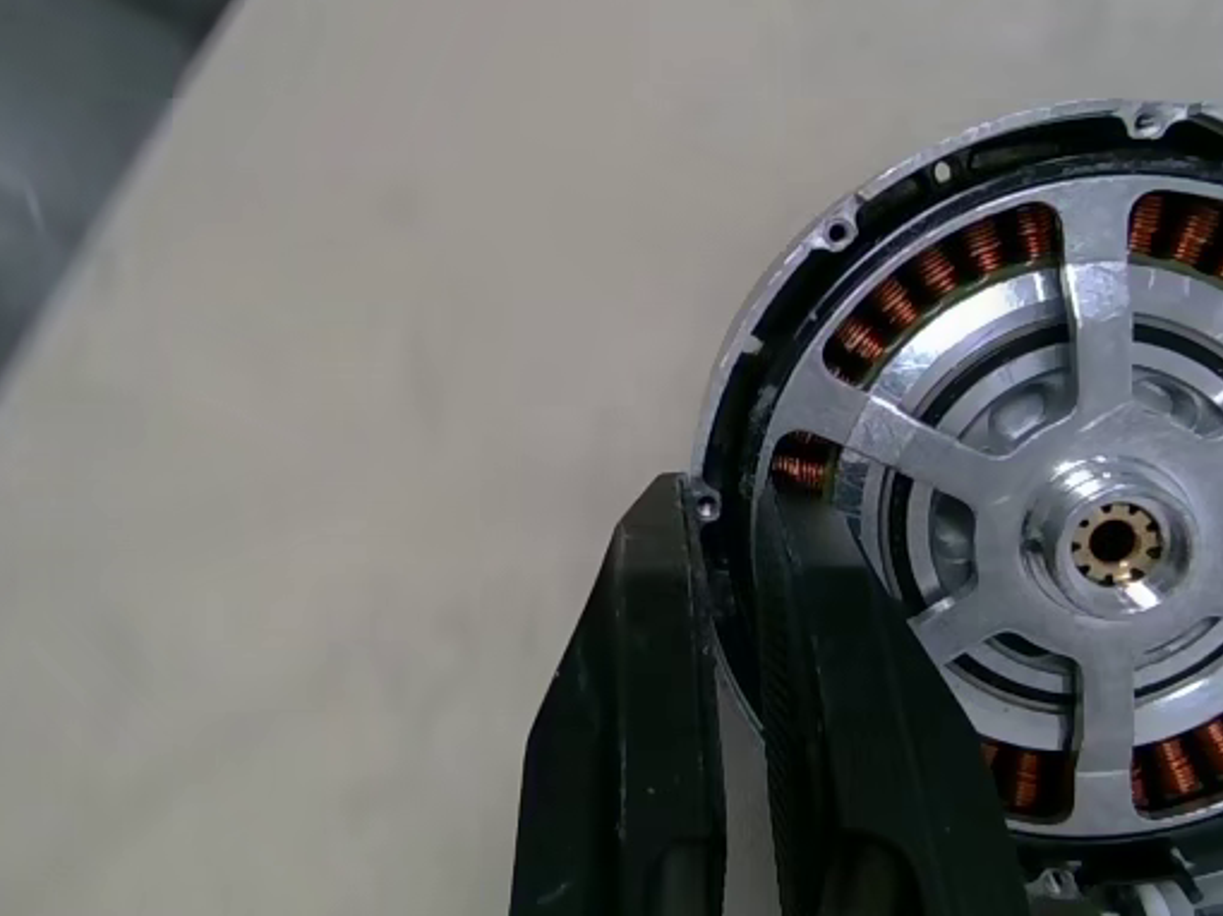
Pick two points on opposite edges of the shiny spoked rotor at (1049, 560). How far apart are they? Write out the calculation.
Real span ~ 7.6 cm
Edges: (1049, 111), (1049, 857)
Span in the image = 857 - 111 = 746 px
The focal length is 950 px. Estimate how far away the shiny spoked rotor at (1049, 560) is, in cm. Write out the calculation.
Distance from the camera = focal length * real span / span in the image = 950 * 7.6 / 746 = 9.7 cm
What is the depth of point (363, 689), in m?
0.132
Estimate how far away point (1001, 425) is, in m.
0.097
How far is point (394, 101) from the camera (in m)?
0.146
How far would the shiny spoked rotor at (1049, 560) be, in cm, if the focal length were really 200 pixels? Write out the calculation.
Distance from the camera = focal length * real span / span in the image = 200 * 7.6 / 746 = 2.0 cm
